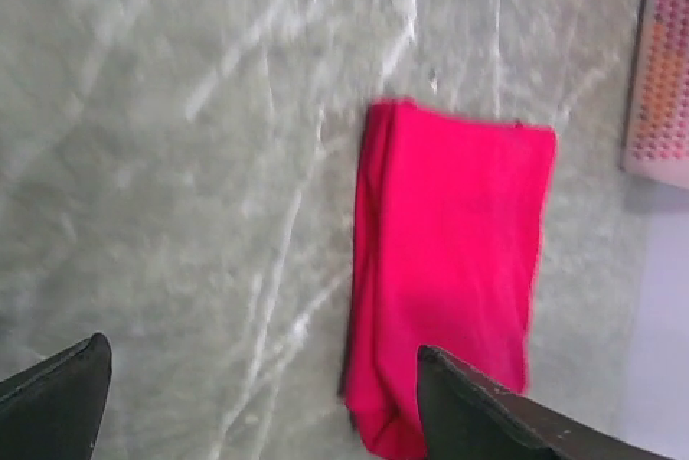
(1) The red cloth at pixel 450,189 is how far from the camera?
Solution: 14.0 inches
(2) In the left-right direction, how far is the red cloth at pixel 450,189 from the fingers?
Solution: Right: 4.3 inches
